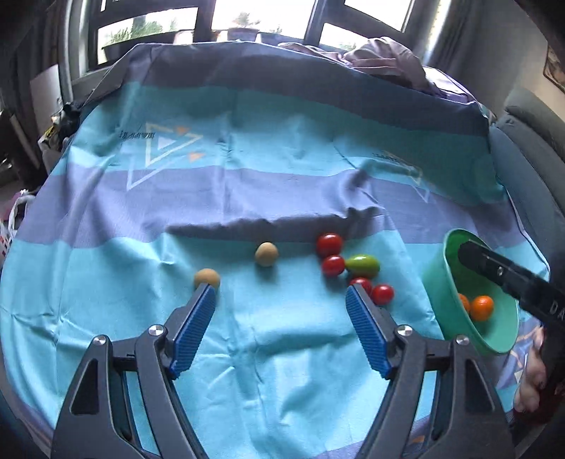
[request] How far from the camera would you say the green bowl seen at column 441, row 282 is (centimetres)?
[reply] Along the camera's viewing axis, the green bowl seen at column 441, row 282 is 19.4 cm out.
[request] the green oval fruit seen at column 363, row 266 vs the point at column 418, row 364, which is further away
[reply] Looking at the green oval fruit seen at column 363, row 266 and the point at column 418, row 364, the one further back is the green oval fruit seen at column 363, row 266.
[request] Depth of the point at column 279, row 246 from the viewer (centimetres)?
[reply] From the lens, the point at column 279, row 246 is about 25.9 cm away.
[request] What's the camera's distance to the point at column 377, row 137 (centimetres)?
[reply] Relative to the camera, the point at column 377, row 137 sits at a depth of 52.1 cm.
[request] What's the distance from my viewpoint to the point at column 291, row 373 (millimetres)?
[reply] The range from the camera to the point at column 291, row 373 is 168 mm.
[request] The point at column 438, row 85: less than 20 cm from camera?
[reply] Nope.
